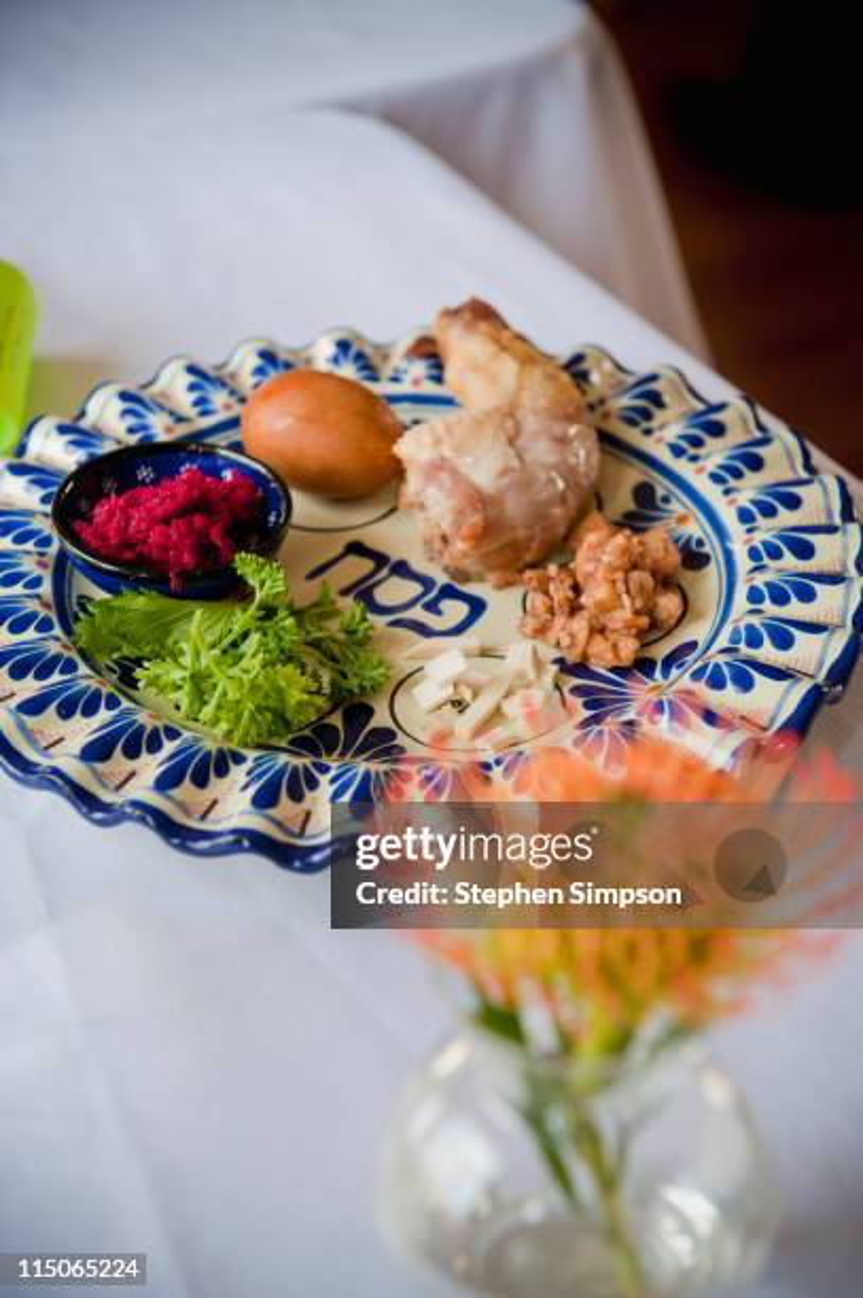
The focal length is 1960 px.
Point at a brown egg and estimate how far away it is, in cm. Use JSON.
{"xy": [323, 433], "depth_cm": 74.4}
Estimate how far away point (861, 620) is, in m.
0.64
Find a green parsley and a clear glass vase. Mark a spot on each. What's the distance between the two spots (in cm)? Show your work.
Green parsley: at (240, 654), depth ≈ 63.7 cm
Clear glass vase: at (577, 1173), depth ≈ 46.8 cm
Difference in the image plane ≈ 15.7 cm
Depth difference = 63.7 - 46.8 = 16.9 cm
Total distance = √(difference in the image plane² + depth difference²) = √(15.7² + 16.9²) = 23.1 cm
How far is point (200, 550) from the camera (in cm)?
68.8
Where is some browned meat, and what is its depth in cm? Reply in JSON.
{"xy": [499, 450], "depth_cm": 70.2}
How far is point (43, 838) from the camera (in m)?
0.62
